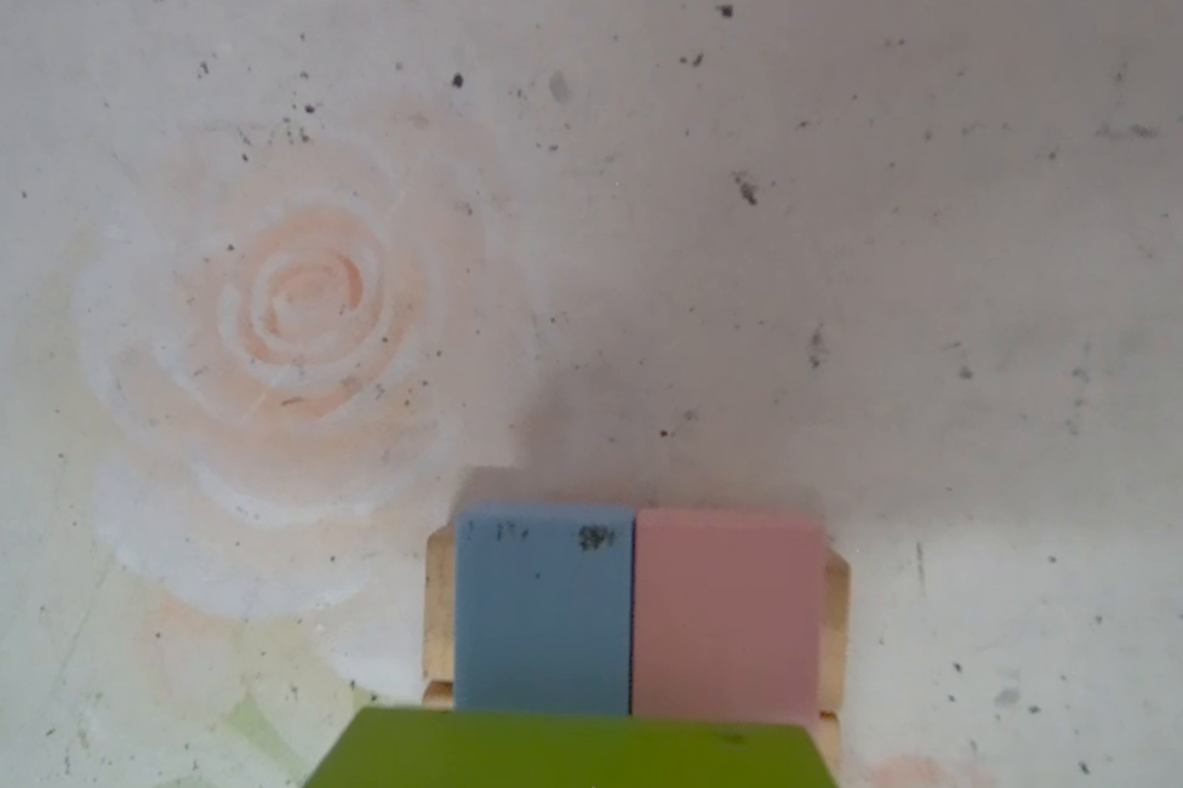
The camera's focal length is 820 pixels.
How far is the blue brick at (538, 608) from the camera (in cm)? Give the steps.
Physical size: about 2.8 cm
Endpoints: (455, 607), (630, 610)
Apparent size = sqrt((630 - 455)^2 + (610 - 607)^2) = 175 px
Distance from the camera = focal length * physical size / apparent size = 820 * 2.8 / 175 = 13.1 cm
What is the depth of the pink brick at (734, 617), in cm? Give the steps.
Physical size: about 2.9 cm
Endpoints: (634, 612), (820, 622)
Apparent size = sqrt((820 - 634)^2 + (622 - 612)^2) = 186 px
Distance from the camera = focal length * physical size / apparent size = 820 * 2.9 / 186 = 12.8 cm
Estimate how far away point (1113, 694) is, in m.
0.151
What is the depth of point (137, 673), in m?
0.169
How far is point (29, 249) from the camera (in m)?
0.166
